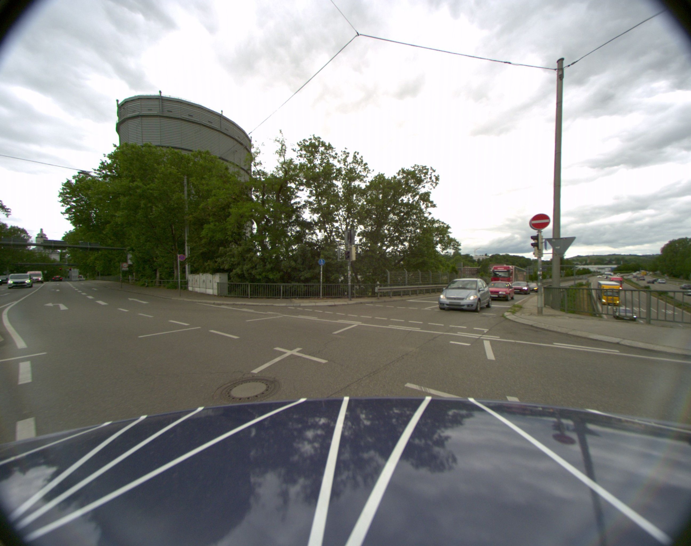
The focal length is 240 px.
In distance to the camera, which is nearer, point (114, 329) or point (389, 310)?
point (114, 329)

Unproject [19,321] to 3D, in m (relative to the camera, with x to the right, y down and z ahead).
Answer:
(-12.78, 1.77, 9.48)

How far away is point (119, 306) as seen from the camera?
13685mm

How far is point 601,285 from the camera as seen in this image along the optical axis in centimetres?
5160

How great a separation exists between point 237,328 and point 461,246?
28.2 m

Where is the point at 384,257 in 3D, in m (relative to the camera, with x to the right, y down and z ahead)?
(3.55, -1.71, 22.99)

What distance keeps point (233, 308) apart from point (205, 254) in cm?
817

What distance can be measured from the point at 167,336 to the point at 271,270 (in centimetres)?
1012

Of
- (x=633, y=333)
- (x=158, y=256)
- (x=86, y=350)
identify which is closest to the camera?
(x=86, y=350)

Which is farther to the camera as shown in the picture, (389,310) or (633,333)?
(389,310)

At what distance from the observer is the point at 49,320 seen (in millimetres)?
9587

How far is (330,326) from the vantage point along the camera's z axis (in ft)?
27.2

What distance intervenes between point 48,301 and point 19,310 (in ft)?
17.1

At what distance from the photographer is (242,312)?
38.8 feet

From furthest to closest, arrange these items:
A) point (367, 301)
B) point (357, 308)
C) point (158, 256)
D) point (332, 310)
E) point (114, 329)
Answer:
point (158, 256)
point (367, 301)
point (357, 308)
point (332, 310)
point (114, 329)

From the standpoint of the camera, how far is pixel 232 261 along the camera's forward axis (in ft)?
52.4

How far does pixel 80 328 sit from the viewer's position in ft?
26.8

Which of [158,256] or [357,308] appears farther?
[158,256]

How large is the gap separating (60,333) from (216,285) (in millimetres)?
13719

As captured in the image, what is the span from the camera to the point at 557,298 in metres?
10.3

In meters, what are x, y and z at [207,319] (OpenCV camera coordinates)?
(-5.60, 1.76, 9.72)

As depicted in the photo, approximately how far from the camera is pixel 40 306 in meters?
13.6

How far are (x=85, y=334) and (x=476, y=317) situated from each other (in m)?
13.8
